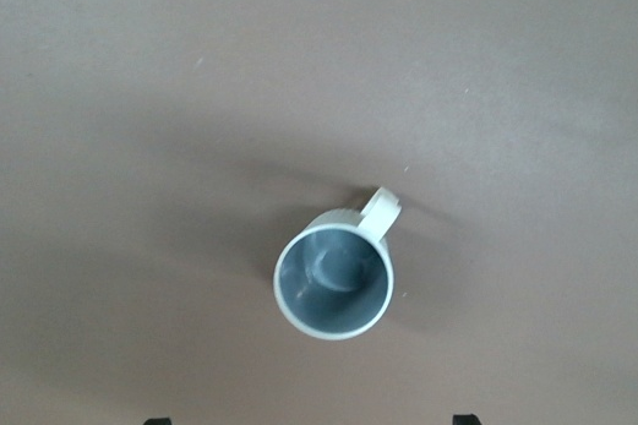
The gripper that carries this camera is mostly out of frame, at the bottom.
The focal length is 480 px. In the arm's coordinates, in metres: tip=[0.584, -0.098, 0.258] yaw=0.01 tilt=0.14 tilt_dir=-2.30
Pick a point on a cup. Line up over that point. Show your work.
Cup: pixel (333, 272)
Going straight down, the gripper lands at: (359, 252)
Offset right in the image ≈ -0.023 m
Offset up in the image ≈ -0.019 m
Image right, in the arm's axes = (cos(yaw), sin(yaw)) = (cos(0.01), sin(0.01)) = (1.000, 0.010)
Image up, in the arm's axes = (-sin(yaw), cos(yaw)) = (-0.010, 1.000)
Move = offset right * image right + offset up * image up = -0.023 * (1.000, 0.010) + (-0.019) * (-0.010, 1.000) = (-0.023, -0.019) m
New position = tip + move = (0.584, -0.098) + (-0.023, -0.019) = (0.561, -0.117) m
Distance to move = sqrt((-0.023)^2 + (-0.019)^2) = 0.030 m
Lined up before the move (within 0.02 m)? 0.030 >= 0.02, so no
